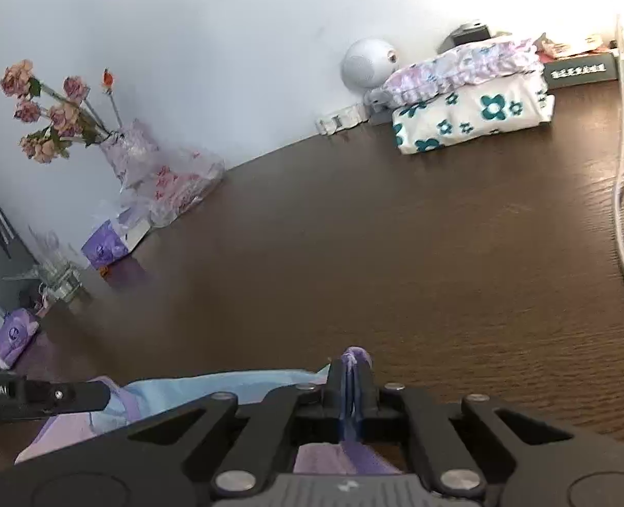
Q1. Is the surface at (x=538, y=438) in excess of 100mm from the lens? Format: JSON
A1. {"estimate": false}

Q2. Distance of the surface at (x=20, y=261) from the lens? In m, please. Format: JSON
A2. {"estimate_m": 2.515}

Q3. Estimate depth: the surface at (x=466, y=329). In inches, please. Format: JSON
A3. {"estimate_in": 7.1}

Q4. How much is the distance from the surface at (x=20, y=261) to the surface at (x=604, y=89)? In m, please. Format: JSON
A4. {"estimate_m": 3.530}

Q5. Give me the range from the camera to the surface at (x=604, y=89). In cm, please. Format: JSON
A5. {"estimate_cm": 31.6}

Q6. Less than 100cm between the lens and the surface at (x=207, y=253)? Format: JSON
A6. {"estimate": true}

